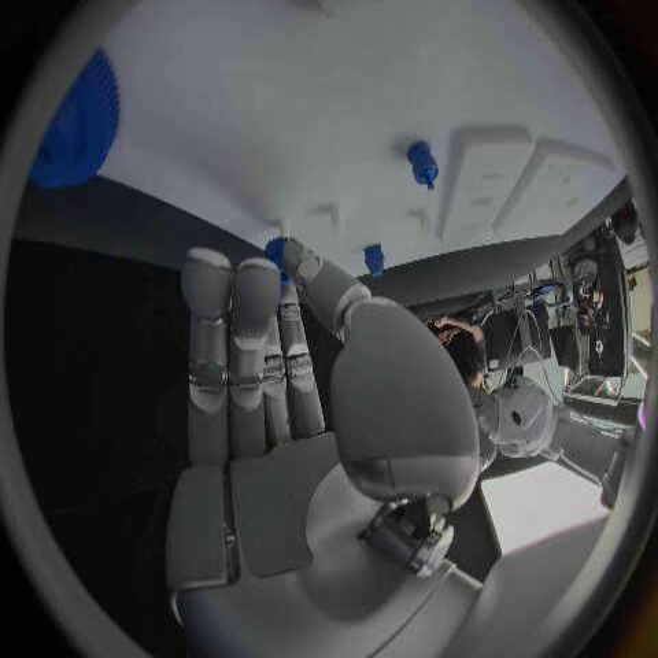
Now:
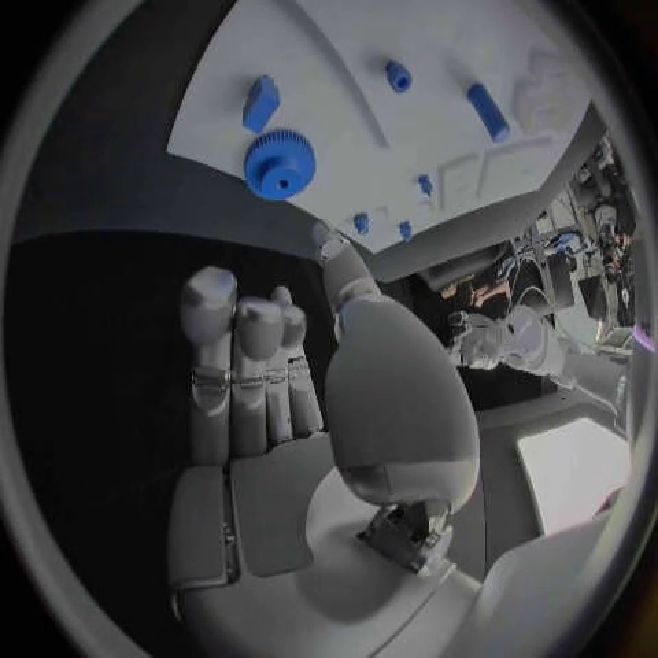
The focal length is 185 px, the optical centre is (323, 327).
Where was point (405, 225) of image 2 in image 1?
[374, 251]
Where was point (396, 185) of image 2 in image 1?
[357, 154]
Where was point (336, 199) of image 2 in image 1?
[217, 174]
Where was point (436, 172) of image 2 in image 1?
[448, 142]
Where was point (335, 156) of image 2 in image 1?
[165, 50]
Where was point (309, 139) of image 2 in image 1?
out of view
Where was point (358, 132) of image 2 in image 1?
out of view
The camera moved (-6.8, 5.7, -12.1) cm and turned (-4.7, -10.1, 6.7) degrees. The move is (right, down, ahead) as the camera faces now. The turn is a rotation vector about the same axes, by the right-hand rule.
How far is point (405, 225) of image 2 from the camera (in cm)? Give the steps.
Same point in image 1: (374, 251)
Lens distortion: too large to triangulate
Estimated depth ≈ 28.4 cm
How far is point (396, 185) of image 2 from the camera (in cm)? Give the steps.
Same point in image 1: (357, 154)
Lens distortion: too large to triangulate
Estimated depth ≈ 19.4 cm
